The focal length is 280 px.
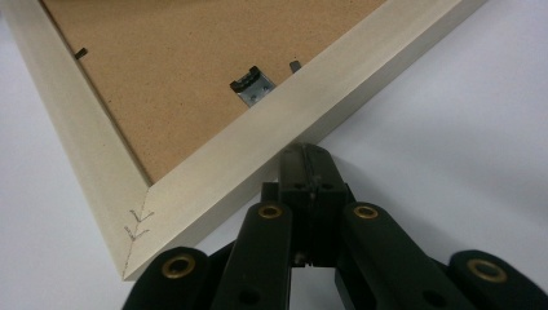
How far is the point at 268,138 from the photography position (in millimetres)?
112

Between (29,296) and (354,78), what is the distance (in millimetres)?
173

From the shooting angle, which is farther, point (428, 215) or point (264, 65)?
point (264, 65)

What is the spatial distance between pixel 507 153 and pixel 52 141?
0.764 feet

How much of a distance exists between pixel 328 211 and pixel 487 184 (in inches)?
3.38

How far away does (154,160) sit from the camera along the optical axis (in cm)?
14.3

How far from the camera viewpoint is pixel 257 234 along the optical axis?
0.063 meters

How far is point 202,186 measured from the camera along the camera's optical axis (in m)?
0.111

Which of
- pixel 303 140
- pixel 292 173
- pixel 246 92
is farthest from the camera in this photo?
pixel 246 92

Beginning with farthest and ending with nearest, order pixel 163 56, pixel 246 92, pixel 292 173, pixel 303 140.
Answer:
1. pixel 163 56
2. pixel 246 92
3. pixel 303 140
4. pixel 292 173

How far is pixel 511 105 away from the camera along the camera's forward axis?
12.8 centimetres

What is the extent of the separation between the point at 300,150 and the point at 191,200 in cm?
4.6

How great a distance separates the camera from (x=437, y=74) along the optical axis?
13.6 centimetres

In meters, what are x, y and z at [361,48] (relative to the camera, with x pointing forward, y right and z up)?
(0.126, 0.039, 0.048)

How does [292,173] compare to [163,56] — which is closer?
[292,173]

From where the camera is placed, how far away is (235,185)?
0.338 ft

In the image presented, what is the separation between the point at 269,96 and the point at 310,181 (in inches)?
2.45

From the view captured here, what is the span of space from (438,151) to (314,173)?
7.7 centimetres

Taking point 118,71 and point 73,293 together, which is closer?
point 73,293

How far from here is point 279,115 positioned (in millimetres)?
118

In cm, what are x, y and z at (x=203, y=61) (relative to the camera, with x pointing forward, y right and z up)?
(16.7, -4.2, 5.6)

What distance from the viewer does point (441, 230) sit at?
0.377ft

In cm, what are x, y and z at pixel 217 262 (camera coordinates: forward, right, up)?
(6.6, -1.3, -2.5)
